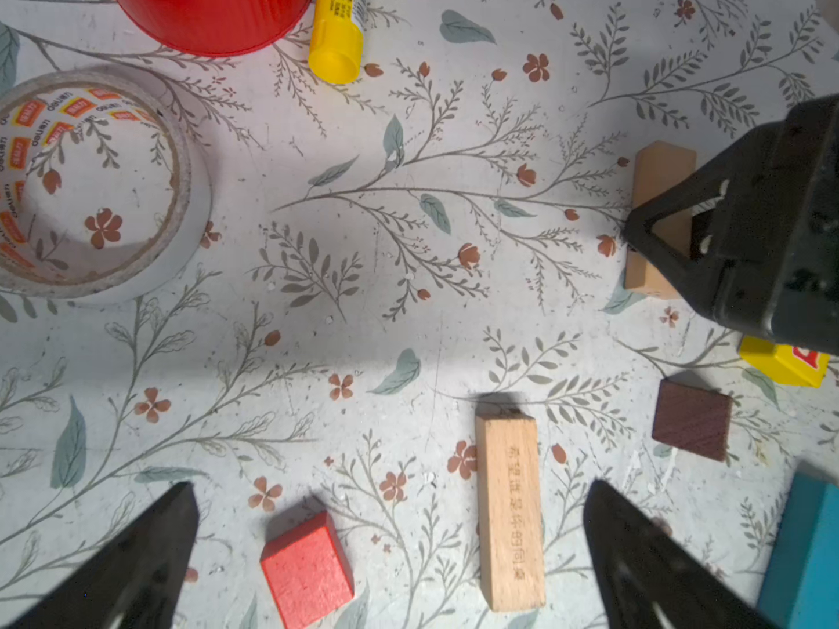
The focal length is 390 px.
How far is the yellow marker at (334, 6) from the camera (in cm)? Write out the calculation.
Real size ≈ 2.4 cm
Edge pixels: (316, 4), (367, 10)
Size in pixels = √((367 − 316)² + (10 − 4)²) = 51 px
Depth = focal length × real size ÷ size in pixels = 390 × 2.4 ÷ 51 = 18.4 cm
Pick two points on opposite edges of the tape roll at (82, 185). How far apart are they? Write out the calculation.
Real size ≈ 9.0 cm
Edge pixels: (67, 298), (96, 72)
Size in pixels = √((96 − 67)² + (298 − 72)²) = 228 px
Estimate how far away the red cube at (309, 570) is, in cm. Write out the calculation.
Real size ≈ 3.2 cm
Edge pixels: (269, 586), (345, 558)
Size in pixels = √((345 − 269)² + (586 − 558)²) = 81 px
Depth = focal length × real size ÷ size in pixels = 390 × 3.2 ÷ 81 = 15.4 cm
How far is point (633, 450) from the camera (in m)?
0.199
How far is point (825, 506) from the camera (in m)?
0.195
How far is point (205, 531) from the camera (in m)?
0.171
